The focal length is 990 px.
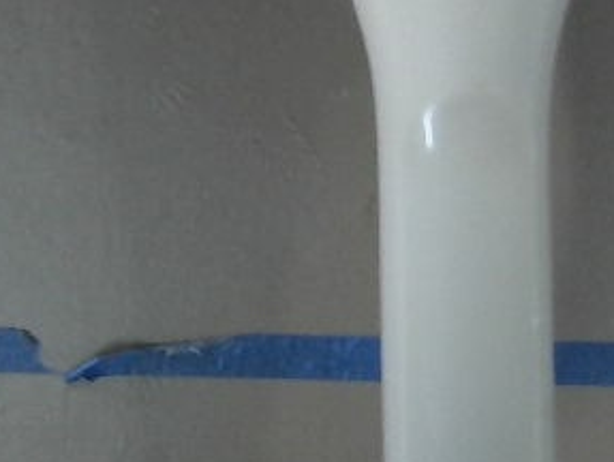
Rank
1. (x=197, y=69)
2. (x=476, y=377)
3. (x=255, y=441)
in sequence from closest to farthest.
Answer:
(x=476, y=377) → (x=197, y=69) → (x=255, y=441)

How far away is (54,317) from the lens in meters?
0.201

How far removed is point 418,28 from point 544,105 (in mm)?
21

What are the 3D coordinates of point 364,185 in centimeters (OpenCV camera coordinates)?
(1.1, -0.9, 18.9)

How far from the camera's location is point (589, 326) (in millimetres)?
194

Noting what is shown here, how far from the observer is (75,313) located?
20.0 cm

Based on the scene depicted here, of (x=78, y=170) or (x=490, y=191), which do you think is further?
(x=78, y=170)

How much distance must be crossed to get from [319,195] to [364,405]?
0.148 feet

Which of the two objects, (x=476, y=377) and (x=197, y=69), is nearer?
(x=476, y=377)

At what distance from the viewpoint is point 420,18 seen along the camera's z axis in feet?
0.448

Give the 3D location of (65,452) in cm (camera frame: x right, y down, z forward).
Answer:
(-5.0, 4.6, 20.9)

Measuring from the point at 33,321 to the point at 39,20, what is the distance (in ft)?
0.192

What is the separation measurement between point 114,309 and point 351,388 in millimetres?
50

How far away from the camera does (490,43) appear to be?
0.135m

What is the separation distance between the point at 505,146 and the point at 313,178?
0.199 feet

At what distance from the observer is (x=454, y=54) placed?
0.443ft

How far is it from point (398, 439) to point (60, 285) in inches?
3.50

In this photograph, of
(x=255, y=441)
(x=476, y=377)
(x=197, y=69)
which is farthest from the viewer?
(x=255, y=441)

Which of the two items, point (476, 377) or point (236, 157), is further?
point (236, 157)

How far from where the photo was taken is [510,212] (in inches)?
5.27

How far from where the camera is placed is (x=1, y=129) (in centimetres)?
19.0

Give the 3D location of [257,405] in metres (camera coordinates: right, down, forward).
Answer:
(-0.010, 0.036, 0.204)

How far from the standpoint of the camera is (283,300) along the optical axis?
19.7 cm
